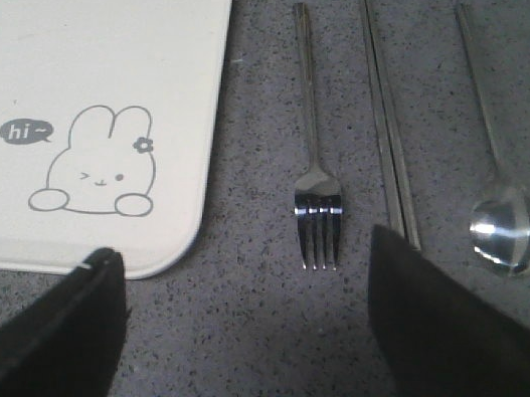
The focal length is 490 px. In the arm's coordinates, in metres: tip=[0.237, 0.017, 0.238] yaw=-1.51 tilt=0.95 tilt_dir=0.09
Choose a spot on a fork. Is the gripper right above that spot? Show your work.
Fork: at (318, 190)
Where the gripper would land: (266, 375)
Gap right in the picture ≈ 0.033 m
Gap up in the picture ≈ 0.090 m
Picture right, in the arm's axes = (cos(yaw), sin(yaw)) = (cos(-1.51), sin(-1.51)) = (0.061, -0.998)
Picture up, in the arm's axes = (-sin(yaw), cos(yaw)) = (0.998, 0.061)
Move = gap right * picture right + gap up * picture up = 0.033 * (0.061, -0.998) + 0.090 * (0.998, 0.061) = (0.092, -0.027) m
Target = tip + move = (0.237, 0.017) + (0.092, -0.027) = (0.329, -0.010) m
Distance to move = sqrt(0.092^2 + (-0.027)^2) = 0.096 m
Lined up (within 0.02 m)? 0.096 >= 0.02, so no
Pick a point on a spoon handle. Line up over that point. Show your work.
Spoon handle: at (463, 10)
Where the gripper would land: (266, 375)
Gap right in the picture ≈ 0.141 m
Gap up in the picture ≈ 0.219 m
Picture right, in the arm's axes = (cos(yaw), sin(yaw)) = (cos(-1.51), sin(-1.51)) = (0.061, -0.998)
Picture up, in the arm's axes = (-sin(yaw), cos(yaw)) = (0.998, 0.061)
Move = gap right * picture right + gap up * picture up = 0.141 * (0.061, -0.998) + 0.219 * (0.998, 0.061) = (0.227, -0.127) m
Target = tip + move = (0.237, 0.017) + (0.227, -0.127) = (0.464, -0.110) m
Distance to move = sqrt(0.227^2 + (-0.127)^2) = 0.260 m
Lined up before moving (within 0.02 m)? 0.260 >= 0.02, so no
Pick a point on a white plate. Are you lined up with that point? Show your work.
White plate: at (58, 24)
Where the gripper would land: (266, 375)
Gap right in the picture ≈ -0.132 m
Gap up in the picture ≈ 0.220 m
Picture right, in the arm's axes = (cos(yaw), sin(yaw)) = (cos(-1.51), sin(-1.51)) = (0.061, -0.998)
Picture up, in the arm's axes = (-sin(yaw), cos(yaw)) = (0.998, 0.061)
Move = gap right * picture right + gap up * picture up = -0.132 * (0.061, -0.998) + 0.220 * (0.998, 0.061) = (0.212, 0.145) m
Target = tip + move = (0.237, 0.017) + (0.212, 0.145) = (0.449, 0.162) m
Distance to move = sqrt(0.212^2 + 0.145^2) = 0.257 m
Lined up (within 0.02 m)? 0.257 >= 0.02, so no
